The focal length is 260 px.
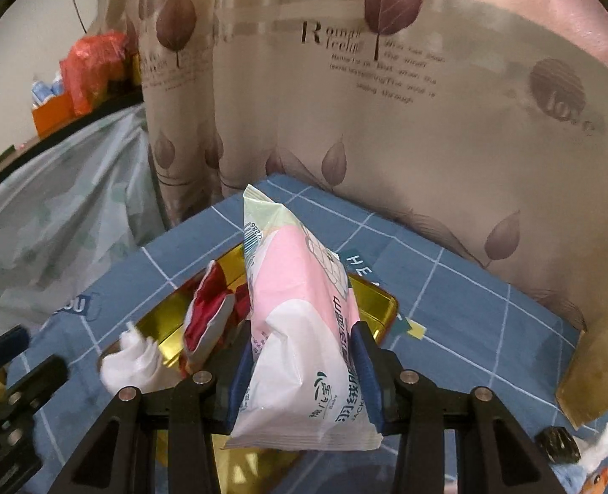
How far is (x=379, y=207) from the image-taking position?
1.288 feet

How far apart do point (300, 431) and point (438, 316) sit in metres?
0.248

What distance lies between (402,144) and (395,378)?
1.019ft

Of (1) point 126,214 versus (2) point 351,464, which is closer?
(2) point 351,464

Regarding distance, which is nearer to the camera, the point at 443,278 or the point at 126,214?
the point at 443,278

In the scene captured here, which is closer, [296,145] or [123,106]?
[296,145]

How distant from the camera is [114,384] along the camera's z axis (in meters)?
0.127

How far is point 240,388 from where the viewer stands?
0.075 meters

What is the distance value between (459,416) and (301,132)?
44.0 centimetres

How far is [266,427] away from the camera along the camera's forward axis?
70mm

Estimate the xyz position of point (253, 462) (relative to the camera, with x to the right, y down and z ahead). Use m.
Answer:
(-0.041, 0.172, 0.153)

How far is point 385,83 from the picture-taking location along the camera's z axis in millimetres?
265

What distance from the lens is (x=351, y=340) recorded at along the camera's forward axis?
0.346 feet

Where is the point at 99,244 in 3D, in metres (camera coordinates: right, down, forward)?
(-0.545, -0.015, 0.537)

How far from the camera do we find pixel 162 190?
21.73 inches

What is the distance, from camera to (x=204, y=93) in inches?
18.16

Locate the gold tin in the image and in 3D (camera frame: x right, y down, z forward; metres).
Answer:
[375, 308], at (0.072, 0.061, 0.250)

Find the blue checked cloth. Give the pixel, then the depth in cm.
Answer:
(455, 312), 26.9 cm
